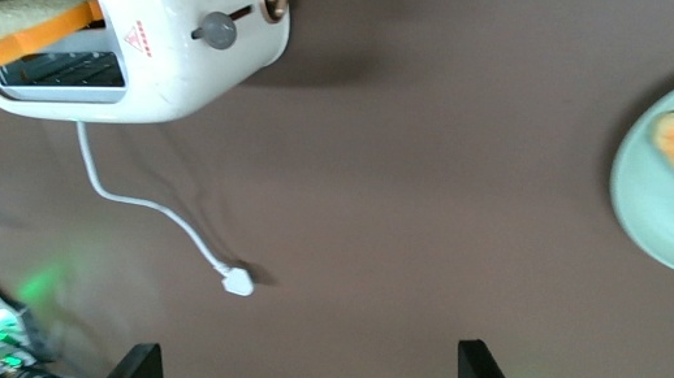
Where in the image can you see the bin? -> I'd need a view that shows the bin, and this one doesn't.
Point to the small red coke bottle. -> I can't see the small red coke bottle here.
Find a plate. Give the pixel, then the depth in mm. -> (x=653, y=205), 415mm
